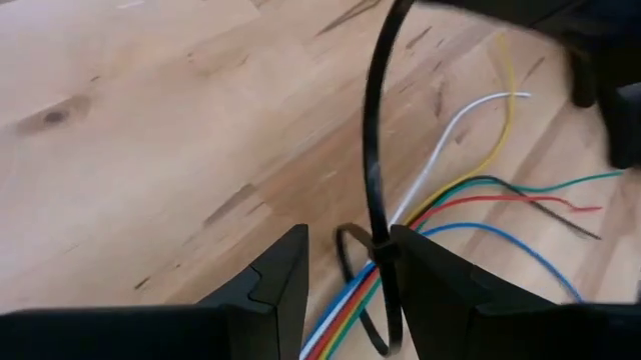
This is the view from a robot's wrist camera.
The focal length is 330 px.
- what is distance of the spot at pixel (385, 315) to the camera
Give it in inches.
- That's 6.3in.
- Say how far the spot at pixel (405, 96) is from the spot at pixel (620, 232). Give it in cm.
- Around 22.5cm, point to point.
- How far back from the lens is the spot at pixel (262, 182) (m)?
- It's about 0.153m away.
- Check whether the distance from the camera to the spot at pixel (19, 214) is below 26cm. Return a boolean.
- True
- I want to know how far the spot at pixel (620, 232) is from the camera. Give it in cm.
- Close to 26.6cm.
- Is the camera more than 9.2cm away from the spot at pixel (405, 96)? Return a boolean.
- True
